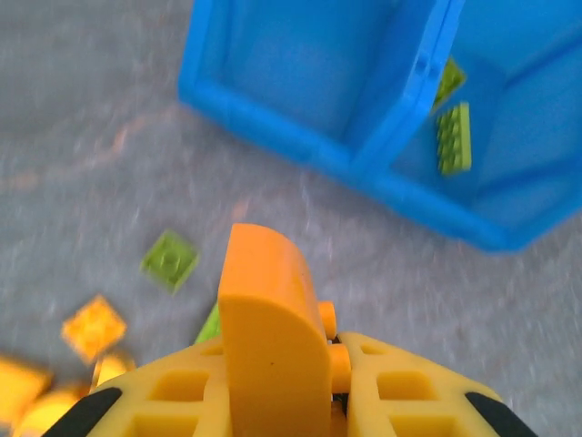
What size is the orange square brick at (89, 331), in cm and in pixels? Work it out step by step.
Actual size ≈ 4.0 cm
Opposite edges: (71, 347), (114, 312)
Size in pixels = √((114 − 71)² + (347 − 312)²) = 55 px
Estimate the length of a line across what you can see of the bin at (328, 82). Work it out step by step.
Actual size ≈ 18.0 cm
Opposite edges: (179, 92), (435, 92)
Size in pixels = 435 − 179 = 256 px
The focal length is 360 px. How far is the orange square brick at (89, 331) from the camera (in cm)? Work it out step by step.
Depth = focal length × actual size / size in pixels = 360 × 4.0 / 55 = 26.2 cm
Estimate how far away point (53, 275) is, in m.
0.263
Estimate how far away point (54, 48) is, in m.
0.291
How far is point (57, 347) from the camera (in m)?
0.256
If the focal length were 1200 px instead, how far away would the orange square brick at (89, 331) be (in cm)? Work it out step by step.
Depth = focal length × actual size / size in pixels = 1200 × 4.0 / 55 = 87.3 cm
